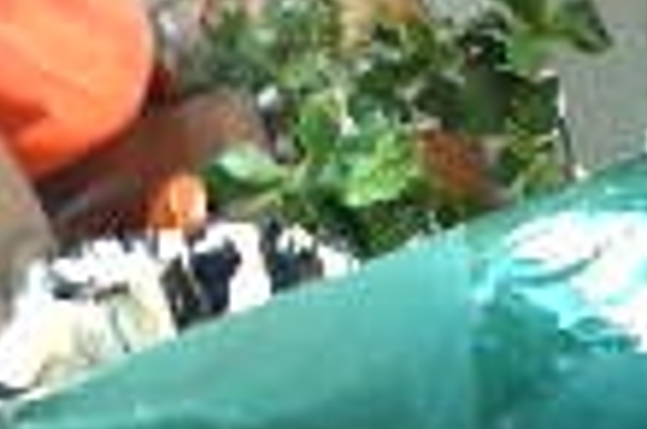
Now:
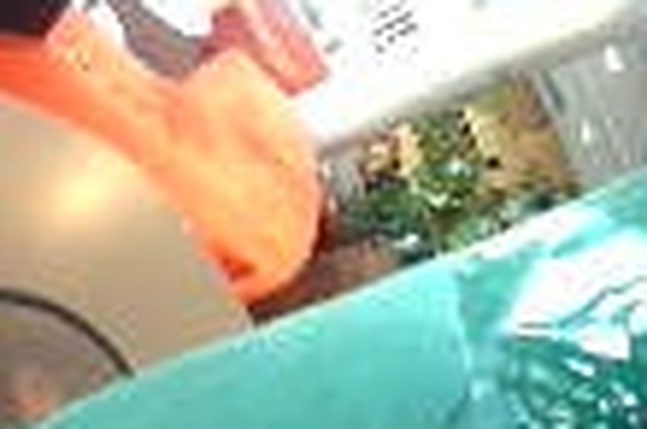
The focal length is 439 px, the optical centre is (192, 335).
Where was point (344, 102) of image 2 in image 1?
out of view
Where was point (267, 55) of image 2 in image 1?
out of view
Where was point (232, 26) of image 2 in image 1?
out of view
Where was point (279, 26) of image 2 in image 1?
out of view
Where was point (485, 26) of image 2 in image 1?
out of view
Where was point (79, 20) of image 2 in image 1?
out of view
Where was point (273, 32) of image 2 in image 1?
out of view
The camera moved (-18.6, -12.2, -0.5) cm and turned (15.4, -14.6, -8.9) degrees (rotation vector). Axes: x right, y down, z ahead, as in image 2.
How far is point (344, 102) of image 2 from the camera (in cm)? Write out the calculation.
Same point in image 1: out of view, so can't triangulate
Estimated depth ≈ 279.3 cm
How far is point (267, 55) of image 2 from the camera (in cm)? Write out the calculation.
Same point in image 1: out of view, so can't triangulate
Estimated depth ≈ 292.4 cm
